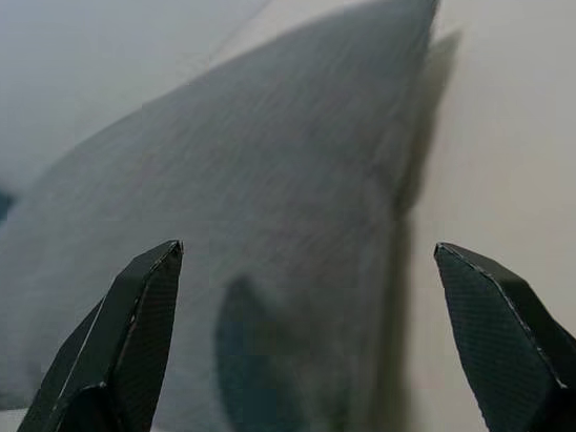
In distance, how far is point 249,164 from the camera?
17.2 cm

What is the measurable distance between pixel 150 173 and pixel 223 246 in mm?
58

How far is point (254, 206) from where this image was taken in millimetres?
159

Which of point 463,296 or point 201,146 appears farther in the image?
point 201,146

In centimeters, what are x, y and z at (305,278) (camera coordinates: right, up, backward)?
(0.6, -2.1, -14.6)

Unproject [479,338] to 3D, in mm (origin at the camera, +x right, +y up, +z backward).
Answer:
(40, -26, -93)

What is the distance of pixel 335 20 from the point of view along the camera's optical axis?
233mm

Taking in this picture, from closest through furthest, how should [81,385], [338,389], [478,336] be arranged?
1. [81,385]
2. [478,336]
3. [338,389]

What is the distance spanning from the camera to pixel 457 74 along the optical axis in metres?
0.23

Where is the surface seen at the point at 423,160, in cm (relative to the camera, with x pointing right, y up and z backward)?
(6.5, 2.7, -20.9)

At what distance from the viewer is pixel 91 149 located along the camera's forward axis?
8.28 inches

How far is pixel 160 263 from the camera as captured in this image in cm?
9.4

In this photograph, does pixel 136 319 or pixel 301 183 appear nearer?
pixel 136 319

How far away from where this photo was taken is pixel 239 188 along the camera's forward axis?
0.17 m

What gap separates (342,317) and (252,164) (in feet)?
0.23

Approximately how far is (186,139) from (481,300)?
13.6 centimetres

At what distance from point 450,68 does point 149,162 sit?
169 mm

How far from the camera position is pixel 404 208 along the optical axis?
0.20 meters

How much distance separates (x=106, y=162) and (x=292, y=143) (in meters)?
0.09

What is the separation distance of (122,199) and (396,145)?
5.09 inches

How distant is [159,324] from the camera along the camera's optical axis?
0.09m

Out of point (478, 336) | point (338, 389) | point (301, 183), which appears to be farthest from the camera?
point (301, 183)

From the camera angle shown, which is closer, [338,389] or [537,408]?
[537,408]
